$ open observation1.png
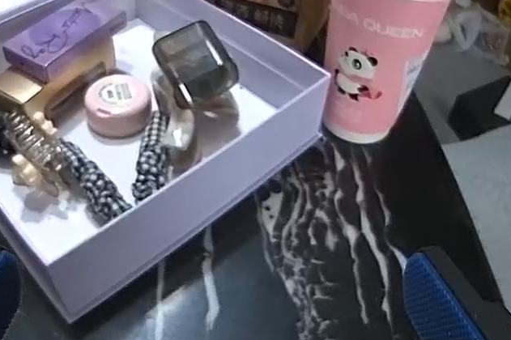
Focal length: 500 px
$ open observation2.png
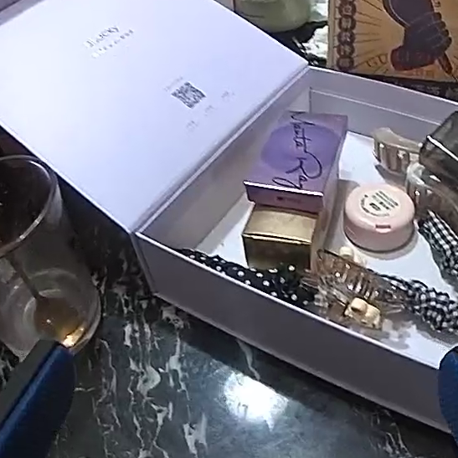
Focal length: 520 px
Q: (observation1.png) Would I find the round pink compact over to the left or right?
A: Left.
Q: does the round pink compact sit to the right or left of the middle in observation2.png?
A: Right.
